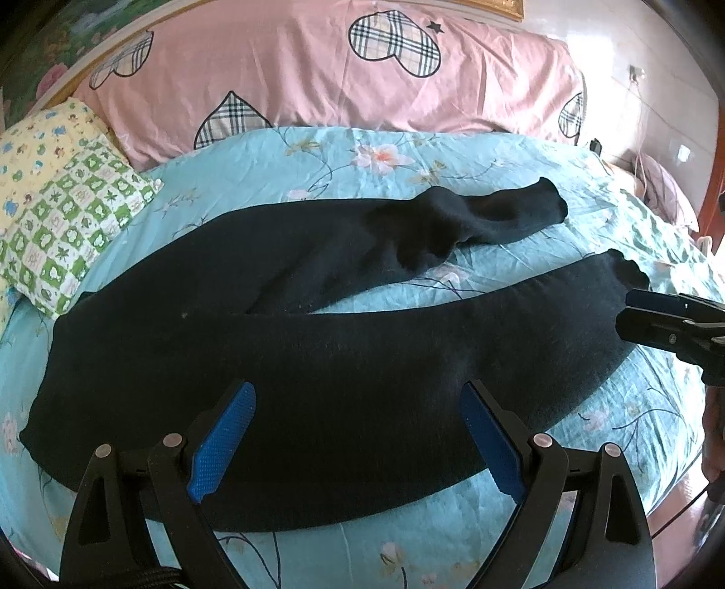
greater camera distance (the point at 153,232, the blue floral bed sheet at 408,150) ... blue floral bed sheet at 408,150
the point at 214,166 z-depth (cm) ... 42
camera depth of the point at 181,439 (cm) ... 7
